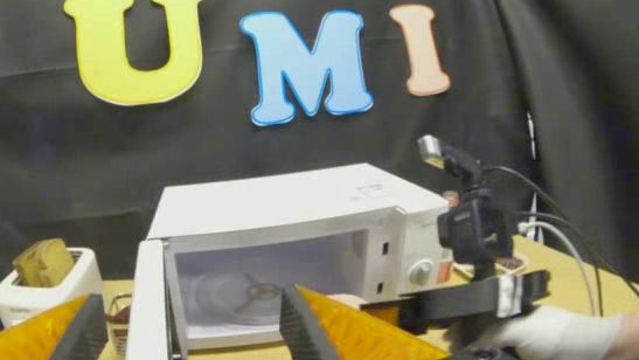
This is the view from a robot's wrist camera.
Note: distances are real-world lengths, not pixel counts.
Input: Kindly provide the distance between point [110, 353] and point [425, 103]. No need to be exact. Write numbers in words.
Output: One hundred ten centimetres.
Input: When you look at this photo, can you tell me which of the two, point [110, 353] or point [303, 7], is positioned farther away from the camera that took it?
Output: Point [303, 7].
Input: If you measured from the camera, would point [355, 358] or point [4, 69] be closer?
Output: Point [355, 358].
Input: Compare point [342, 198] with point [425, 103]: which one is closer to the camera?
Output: Point [342, 198].
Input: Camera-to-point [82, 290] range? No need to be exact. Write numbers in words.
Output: Fifty centimetres.
